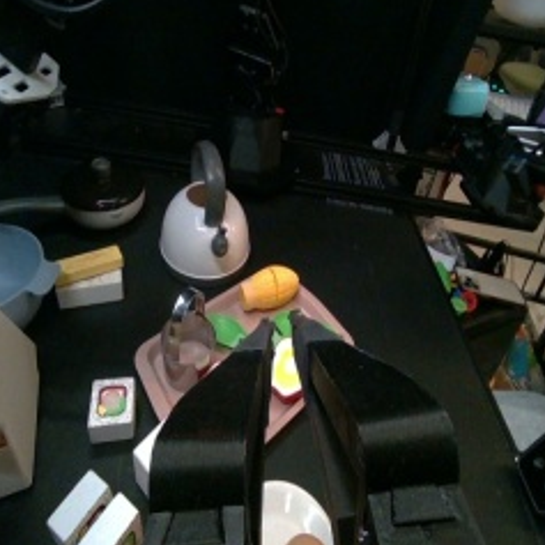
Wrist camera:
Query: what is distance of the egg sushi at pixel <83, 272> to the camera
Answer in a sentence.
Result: That's 48.7 centimeters.
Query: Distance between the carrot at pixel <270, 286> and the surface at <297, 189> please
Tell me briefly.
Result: Looks like 28.7 centimeters.
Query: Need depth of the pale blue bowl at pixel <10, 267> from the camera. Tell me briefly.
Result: Estimated at 48.8 centimeters.
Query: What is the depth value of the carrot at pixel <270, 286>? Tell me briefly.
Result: Depth: 50.1 centimeters.
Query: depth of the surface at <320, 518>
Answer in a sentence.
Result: The depth is 33.2 centimeters.
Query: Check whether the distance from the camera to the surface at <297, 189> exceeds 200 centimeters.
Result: No.
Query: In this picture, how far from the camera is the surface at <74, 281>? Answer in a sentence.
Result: Its depth is about 48.4 centimeters.
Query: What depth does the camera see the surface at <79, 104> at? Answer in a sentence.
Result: That's 83.6 centimeters.
